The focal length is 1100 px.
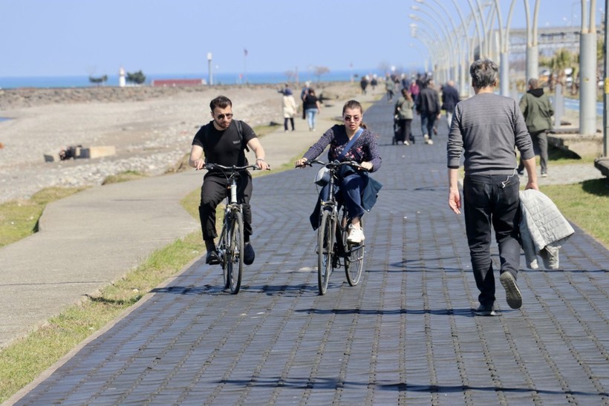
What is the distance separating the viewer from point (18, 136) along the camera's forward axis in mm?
64750

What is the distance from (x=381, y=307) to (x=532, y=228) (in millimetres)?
1365

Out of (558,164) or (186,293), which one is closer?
(186,293)

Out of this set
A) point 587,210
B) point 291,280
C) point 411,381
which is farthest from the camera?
point 587,210

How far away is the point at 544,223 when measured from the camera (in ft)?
23.3

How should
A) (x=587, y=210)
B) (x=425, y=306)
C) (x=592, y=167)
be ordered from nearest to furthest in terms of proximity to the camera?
(x=425, y=306), (x=587, y=210), (x=592, y=167)

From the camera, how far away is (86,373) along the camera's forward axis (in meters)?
6.33

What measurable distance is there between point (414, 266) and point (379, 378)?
156 inches

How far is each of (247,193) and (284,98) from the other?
2822 cm

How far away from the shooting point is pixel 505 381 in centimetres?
567

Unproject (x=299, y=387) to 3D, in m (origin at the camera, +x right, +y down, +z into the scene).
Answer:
(-0.03, 0.97, 5.76)

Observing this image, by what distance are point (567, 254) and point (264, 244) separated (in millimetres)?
3311

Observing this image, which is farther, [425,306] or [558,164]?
[558,164]

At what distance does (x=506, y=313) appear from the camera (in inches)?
294

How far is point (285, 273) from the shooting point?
9.73 meters

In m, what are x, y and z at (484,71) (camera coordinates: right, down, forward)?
(1.15, -0.84, 7.05)

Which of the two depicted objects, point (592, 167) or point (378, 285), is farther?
point (592, 167)

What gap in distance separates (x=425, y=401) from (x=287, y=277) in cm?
418

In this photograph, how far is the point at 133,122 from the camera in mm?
77750

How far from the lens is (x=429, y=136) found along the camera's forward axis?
29.7 meters

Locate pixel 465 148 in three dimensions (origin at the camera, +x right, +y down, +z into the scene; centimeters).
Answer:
(106, -36, 722)

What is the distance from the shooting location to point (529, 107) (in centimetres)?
1831

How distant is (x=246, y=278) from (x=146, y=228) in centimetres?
423
